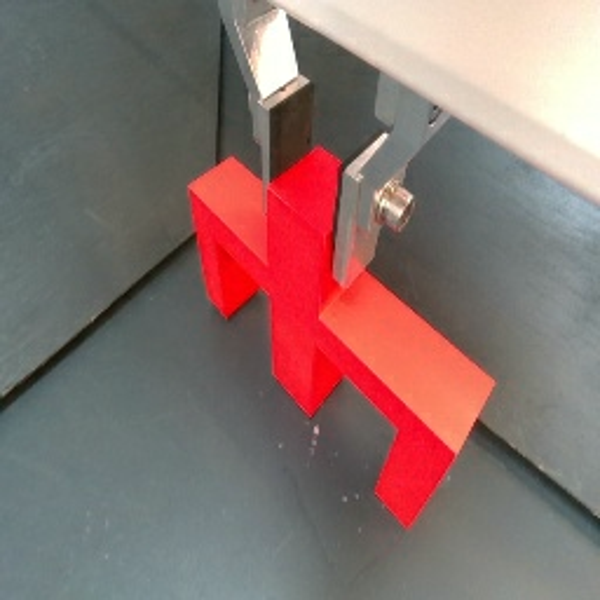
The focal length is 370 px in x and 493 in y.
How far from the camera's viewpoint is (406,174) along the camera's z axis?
0.21 m

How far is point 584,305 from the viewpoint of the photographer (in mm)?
173

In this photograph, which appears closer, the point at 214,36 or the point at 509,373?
the point at 509,373

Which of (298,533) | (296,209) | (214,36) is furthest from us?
(214,36)

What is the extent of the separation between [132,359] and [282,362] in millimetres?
97

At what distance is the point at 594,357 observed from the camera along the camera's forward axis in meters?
0.17

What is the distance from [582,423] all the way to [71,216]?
292 millimetres

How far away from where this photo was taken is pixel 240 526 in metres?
0.18

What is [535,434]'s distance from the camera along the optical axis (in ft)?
0.59

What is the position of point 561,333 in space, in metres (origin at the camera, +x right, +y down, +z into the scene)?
(0.131, 0.011, 0.177)

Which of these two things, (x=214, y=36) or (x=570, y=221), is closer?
(x=570, y=221)

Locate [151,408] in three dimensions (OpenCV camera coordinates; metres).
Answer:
(-0.081, 0.046, 0.209)

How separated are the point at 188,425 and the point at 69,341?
0.292ft

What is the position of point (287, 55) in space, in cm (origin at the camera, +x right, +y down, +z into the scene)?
(-0.2, -6.6, 12.9)

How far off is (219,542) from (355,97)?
206mm

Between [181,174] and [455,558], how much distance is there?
0.24 m

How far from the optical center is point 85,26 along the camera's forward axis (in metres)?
0.23

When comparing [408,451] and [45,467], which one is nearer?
[408,451]

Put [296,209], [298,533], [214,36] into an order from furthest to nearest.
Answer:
[214,36], [298,533], [296,209]

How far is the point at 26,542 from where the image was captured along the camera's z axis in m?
0.17

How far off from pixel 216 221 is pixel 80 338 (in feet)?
0.39

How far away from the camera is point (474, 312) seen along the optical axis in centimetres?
19.6

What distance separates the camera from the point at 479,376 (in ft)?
0.46
